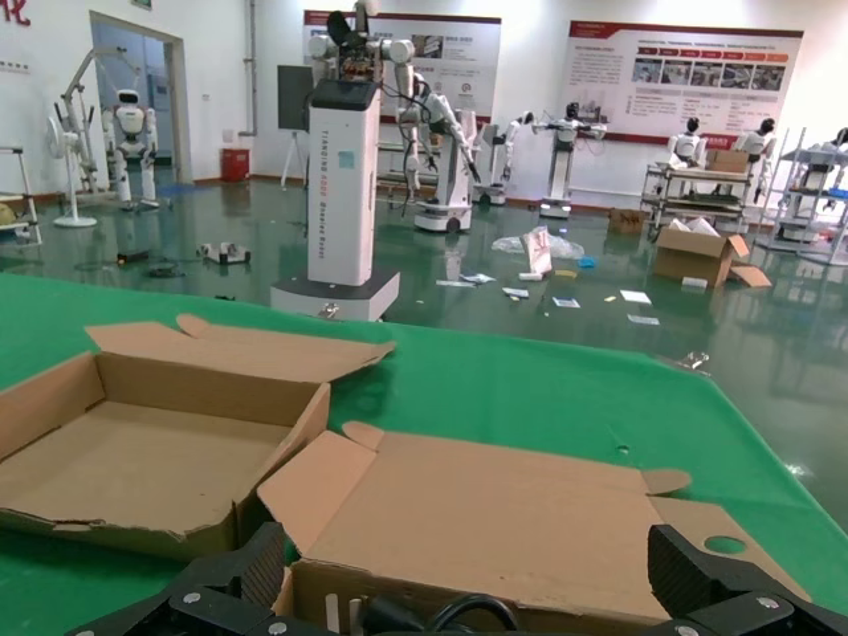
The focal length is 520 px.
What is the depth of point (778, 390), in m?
2.569
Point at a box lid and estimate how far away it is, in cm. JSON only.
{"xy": [252, 351], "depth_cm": 63.4}
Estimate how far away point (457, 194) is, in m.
5.806
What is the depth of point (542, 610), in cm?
26.8
